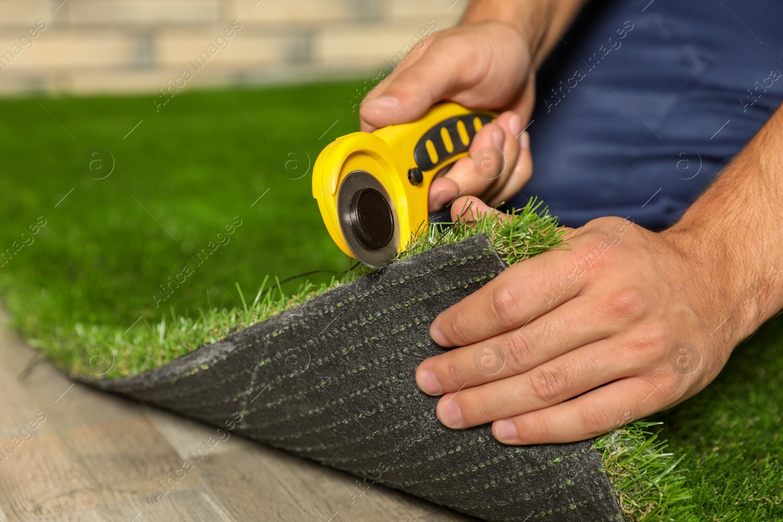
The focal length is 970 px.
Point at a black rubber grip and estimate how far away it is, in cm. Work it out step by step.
Location: (453, 136)
Opposite edges: (416, 161), (486, 113)
Size in pixels = sqrt((486 - 416)^2 + (161 - 113)^2) = 85 px
Actual size ≈ 4.8 cm
Distance = focal length * actual size / size in pixels = 970 * 4.8 / 85 = 54.8 cm
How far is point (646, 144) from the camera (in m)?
0.710
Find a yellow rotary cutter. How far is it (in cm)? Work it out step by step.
Location: (389, 179)
Opposite edges: (331, 234), (466, 109)
Size in pixels = sqrt((466 - 331)^2 + (234 - 109)^2) = 184 px
Actual size ≈ 9.2 cm
Distance = focal length * actual size / size in pixels = 970 * 9.2 / 184 = 48.5 cm
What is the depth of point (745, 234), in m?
0.459
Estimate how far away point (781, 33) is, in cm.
68.9
